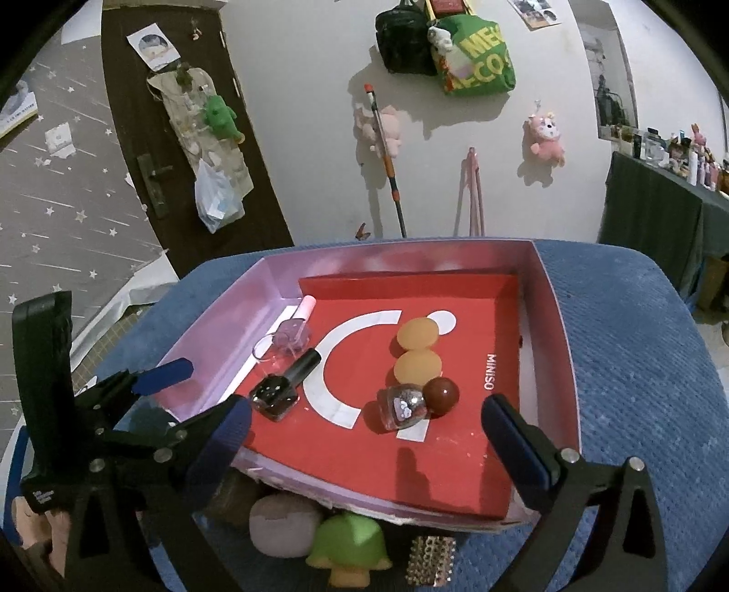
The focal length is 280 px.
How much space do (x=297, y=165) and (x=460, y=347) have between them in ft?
4.68

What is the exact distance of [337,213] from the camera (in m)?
1.46

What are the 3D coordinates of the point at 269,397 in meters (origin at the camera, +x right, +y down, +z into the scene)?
(-0.080, 0.068, 0.217)

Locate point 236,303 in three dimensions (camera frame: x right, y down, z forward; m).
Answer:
(-0.153, -0.015, 0.307)

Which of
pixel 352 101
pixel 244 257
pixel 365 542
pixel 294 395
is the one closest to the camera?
pixel 365 542

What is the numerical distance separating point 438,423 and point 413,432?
0.02 metres

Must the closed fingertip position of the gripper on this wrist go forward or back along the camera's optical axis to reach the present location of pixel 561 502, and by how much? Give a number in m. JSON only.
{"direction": "back", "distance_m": 0.085}

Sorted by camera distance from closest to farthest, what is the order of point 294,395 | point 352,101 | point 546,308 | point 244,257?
point 546,308
point 294,395
point 244,257
point 352,101

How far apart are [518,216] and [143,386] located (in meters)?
1.51

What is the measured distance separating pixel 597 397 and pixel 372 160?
1.35 metres

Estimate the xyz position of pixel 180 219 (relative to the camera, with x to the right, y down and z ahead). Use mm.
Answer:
(-702, -368, 843)

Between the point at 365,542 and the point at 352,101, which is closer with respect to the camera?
the point at 365,542

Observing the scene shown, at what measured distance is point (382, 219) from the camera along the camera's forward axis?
55.92 inches

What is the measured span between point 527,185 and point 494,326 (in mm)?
1252

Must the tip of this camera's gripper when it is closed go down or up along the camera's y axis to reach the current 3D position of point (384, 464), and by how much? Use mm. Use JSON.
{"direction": "down", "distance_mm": 65}

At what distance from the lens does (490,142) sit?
100.5 centimetres

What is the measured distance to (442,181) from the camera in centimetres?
120.2

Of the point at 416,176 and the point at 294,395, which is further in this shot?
the point at 416,176

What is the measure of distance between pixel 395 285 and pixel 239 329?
0.19m

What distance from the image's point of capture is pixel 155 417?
0.25 m

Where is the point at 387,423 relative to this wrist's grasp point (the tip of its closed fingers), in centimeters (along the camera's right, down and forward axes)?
(1.4, 3.8, 5.4)

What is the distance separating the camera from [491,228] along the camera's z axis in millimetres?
1287

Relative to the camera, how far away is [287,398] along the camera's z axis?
22.2cm

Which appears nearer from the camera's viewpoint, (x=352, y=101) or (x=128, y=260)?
(x=128, y=260)

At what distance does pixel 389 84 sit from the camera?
93.2 cm

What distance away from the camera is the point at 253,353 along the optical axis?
0.994 feet

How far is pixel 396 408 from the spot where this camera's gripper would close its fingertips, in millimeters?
57
